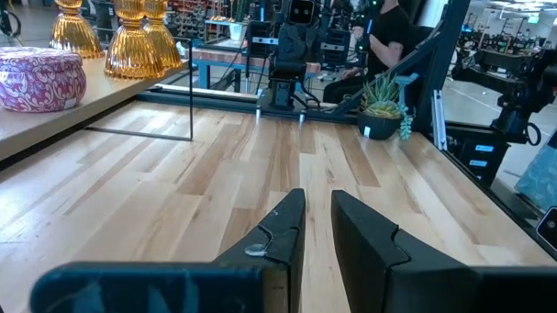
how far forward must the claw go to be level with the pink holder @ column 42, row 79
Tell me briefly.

Roughly 0.12m.

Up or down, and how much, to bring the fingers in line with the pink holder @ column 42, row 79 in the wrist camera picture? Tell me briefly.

Around 0.04m up, I think.

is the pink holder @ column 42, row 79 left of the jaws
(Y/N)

Y.

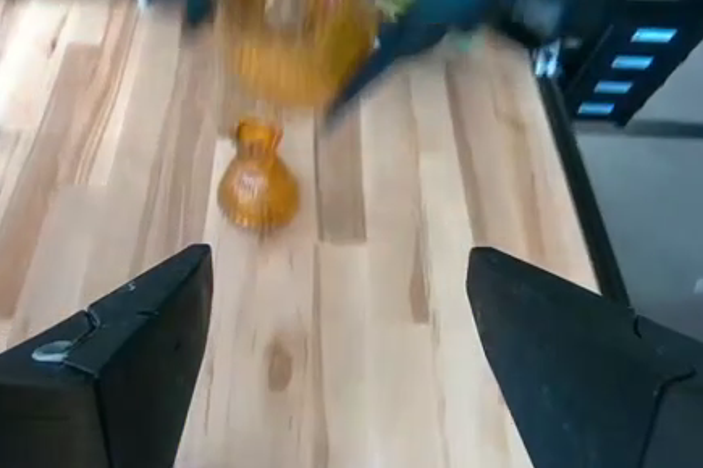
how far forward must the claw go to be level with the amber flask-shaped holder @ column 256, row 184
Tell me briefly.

Roughly 0.29m.

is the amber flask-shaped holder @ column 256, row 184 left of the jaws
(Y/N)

Y.

